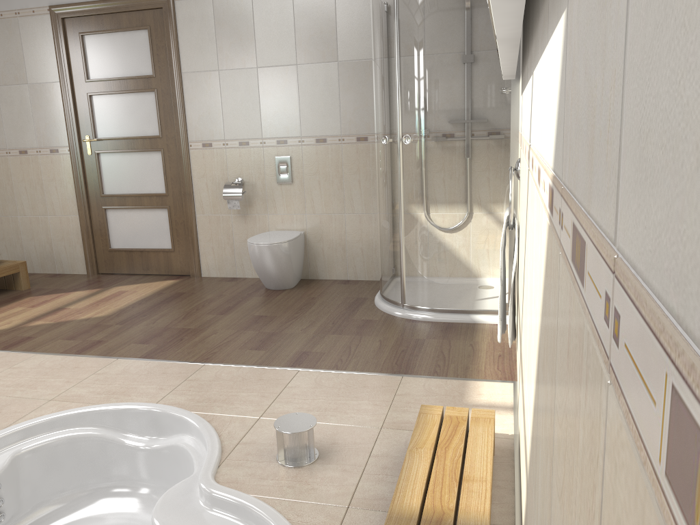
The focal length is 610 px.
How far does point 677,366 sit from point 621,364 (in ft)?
0.29

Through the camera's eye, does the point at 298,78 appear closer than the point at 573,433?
No

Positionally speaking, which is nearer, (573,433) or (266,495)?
(573,433)

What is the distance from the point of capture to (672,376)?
0.18 meters

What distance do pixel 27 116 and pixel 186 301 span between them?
224 cm

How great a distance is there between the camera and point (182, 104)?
15.0 ft

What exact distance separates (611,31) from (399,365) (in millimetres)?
2681

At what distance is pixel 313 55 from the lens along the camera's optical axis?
425 cm

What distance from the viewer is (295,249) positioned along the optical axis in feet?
14.0

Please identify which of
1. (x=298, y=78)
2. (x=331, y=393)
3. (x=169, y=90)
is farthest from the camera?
(x=169, y=90)

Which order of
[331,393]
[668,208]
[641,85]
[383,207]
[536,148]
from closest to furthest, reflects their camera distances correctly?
1. [668,208]
2. [641,85]
3. [536,148]
4. [331,393]
5. [383,207]

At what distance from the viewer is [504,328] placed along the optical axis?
297 centimetres

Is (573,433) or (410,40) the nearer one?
(573,433)

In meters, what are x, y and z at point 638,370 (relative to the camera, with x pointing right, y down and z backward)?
(0.11, 0.04, -0.23)

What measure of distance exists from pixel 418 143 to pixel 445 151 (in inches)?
6.1

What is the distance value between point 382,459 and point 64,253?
13.3 feet

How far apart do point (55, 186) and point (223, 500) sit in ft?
13.0

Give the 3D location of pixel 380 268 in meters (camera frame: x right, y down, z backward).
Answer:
(0.19, 0.04, -3.87)

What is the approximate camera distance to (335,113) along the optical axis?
14.1 ft

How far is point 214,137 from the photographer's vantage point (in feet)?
15.0

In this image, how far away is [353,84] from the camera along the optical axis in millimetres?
4227

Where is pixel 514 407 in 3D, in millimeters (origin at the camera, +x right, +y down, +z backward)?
(658, 581, -2426)

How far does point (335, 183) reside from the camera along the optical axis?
14.5 ft
